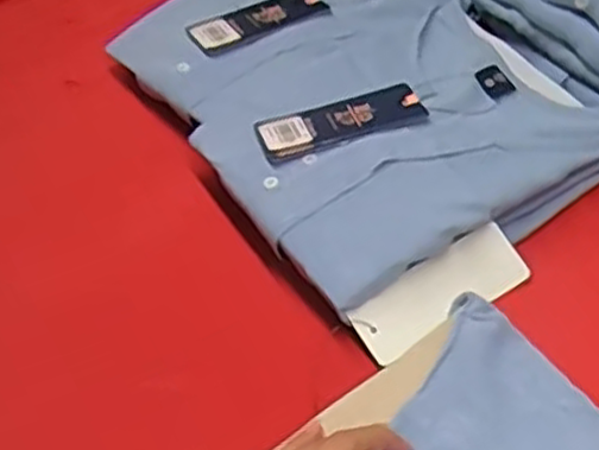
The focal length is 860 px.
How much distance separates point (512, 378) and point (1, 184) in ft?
1.472

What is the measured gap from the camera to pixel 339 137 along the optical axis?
0.619m

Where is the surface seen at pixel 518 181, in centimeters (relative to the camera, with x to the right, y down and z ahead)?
(15.2, -3.0, 59.1)

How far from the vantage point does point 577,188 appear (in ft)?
1.976

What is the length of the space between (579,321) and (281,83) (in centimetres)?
28.5

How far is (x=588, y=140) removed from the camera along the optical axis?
609 mm

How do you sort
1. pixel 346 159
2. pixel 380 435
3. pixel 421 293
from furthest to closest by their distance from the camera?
pixel 346 159 > pixel 421 293 > pixel 380 435

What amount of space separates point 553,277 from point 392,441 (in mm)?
166

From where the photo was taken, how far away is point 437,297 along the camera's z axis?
541 millimetres

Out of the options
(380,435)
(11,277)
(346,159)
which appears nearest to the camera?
(380,435)

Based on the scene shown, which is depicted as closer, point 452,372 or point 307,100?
point 452,372

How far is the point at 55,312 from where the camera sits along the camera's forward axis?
70.5 centimetres

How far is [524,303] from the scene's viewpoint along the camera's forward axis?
551 mm

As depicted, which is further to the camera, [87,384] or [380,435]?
[87,384]

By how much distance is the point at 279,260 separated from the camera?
58.1 cm

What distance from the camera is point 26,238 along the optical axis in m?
0.707

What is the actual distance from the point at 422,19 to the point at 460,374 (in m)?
0.337

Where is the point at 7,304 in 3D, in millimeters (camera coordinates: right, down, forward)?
(-230, 63, 695)

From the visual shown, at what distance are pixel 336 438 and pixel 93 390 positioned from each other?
0.330 metres

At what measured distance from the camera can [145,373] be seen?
0.729 metres

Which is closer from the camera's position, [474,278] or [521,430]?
[521,430]

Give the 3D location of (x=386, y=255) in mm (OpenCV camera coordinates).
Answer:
(55, 20, 545)

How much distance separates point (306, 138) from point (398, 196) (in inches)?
3.57
